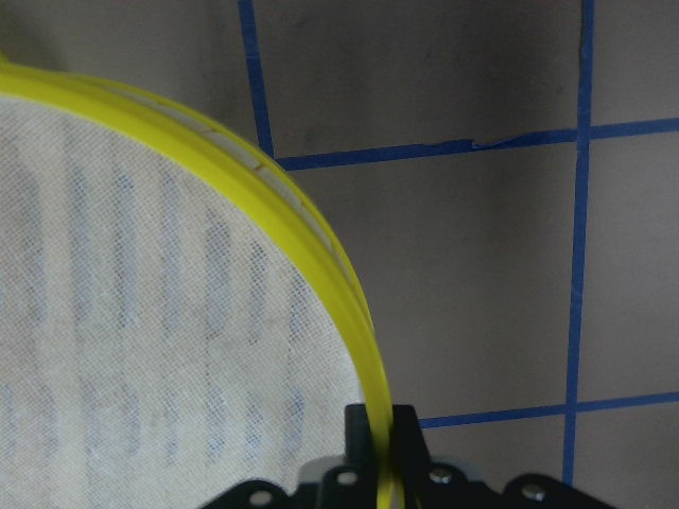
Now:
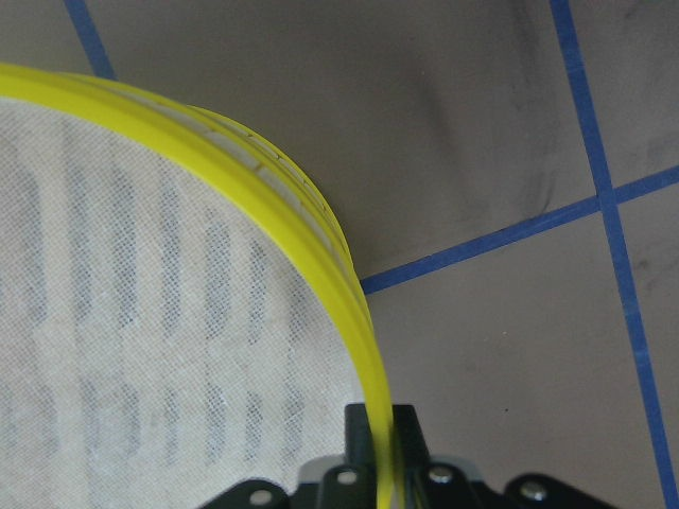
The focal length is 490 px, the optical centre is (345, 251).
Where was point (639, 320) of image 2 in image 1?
hidden
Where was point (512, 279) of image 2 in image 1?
hidden
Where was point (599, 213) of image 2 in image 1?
hidden
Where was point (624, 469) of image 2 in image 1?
hidden
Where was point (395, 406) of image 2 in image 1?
on the gripper
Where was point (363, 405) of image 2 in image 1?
moved
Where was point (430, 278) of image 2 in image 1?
hidden
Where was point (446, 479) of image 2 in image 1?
on the gripper
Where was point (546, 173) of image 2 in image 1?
hidden
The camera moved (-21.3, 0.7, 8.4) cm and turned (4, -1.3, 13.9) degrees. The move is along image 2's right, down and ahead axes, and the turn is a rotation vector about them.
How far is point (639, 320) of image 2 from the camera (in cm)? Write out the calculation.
Match in image 1: hidden, so can't triangulate
Depth ≈ 30.4 cm
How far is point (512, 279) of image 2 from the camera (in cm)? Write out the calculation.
Match in image 1: hidden, so can't triangulate
Depth ≈ 29.2 cm
